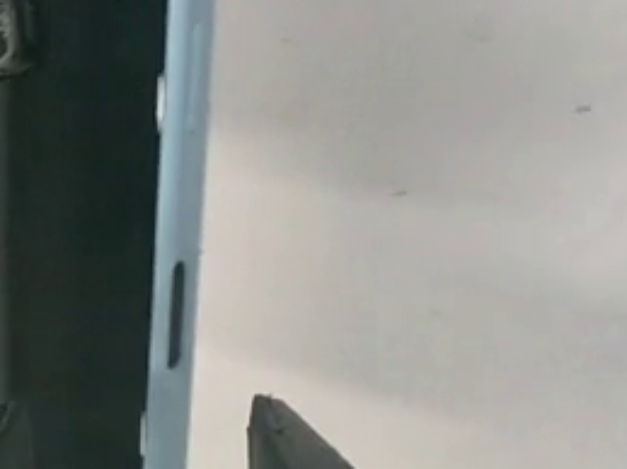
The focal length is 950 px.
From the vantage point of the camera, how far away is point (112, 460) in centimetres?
16.4

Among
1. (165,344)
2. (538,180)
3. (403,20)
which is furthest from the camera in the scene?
(403,20)

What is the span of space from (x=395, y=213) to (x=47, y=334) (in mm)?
183

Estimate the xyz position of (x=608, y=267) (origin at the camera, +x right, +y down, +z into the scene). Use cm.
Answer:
(8.7, 1.1, 30.2)

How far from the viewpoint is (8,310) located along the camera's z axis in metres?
0.176

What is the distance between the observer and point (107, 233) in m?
0.165

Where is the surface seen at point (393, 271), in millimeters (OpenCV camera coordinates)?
(26, 13, 337)

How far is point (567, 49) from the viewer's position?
1.014 ft

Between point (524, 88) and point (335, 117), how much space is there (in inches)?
2.61

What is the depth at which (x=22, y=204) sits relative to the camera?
173mm

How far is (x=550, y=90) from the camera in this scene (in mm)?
311

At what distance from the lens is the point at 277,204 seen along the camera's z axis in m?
0.360

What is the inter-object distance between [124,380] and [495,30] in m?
0.201

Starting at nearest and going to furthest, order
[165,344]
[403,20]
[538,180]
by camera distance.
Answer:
[165,344] < [538,180] < [403,20]

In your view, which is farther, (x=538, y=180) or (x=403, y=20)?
(x=403, y=20)

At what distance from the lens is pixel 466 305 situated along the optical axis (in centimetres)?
32.4

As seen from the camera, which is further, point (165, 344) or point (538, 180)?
point (538, 180)

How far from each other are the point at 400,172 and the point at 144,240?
0.184m

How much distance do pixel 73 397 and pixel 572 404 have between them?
18.6cm

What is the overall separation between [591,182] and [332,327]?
10.0 cm

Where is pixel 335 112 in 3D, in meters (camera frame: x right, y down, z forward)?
(0.006, -0.043, 0.348)

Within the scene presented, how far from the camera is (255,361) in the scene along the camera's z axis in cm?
36.4
